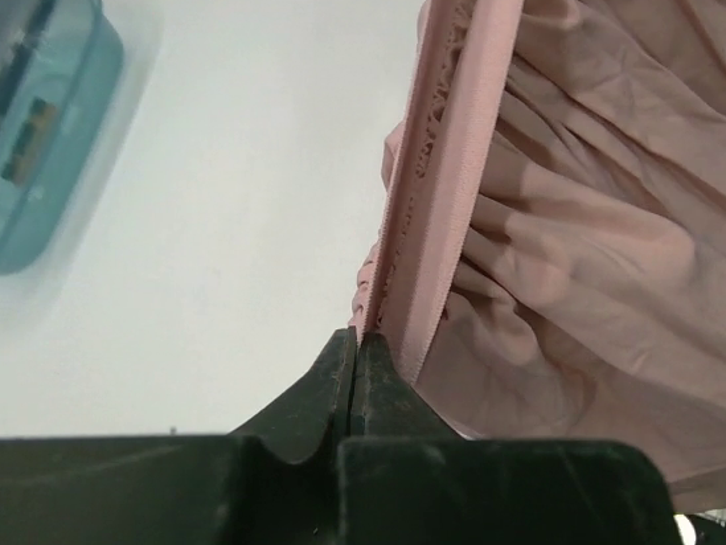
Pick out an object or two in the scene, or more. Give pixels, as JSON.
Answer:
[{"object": "band", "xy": [450, 184]}]

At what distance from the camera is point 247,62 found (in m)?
0.507

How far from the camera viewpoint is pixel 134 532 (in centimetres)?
3.0

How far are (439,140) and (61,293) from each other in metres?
0.487

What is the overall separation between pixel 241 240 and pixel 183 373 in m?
0.126

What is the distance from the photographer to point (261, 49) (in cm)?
50.5

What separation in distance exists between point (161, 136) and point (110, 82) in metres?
0.104

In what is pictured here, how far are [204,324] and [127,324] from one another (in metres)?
0.085

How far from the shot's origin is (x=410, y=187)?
165mm

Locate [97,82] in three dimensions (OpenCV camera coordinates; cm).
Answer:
(-27.9, -19.9, 55.3)

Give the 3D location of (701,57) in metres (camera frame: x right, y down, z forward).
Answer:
(0.191, -0.122, 0.286)

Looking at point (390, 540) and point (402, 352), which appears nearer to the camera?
point (390, 540)

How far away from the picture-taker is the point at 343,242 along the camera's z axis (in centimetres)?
42.7

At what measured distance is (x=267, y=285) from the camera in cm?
44.3

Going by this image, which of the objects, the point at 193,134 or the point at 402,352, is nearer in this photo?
the point at 402,352

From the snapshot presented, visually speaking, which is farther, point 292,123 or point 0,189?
point 0,189

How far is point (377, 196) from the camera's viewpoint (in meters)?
0.427

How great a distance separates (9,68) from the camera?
0.627m
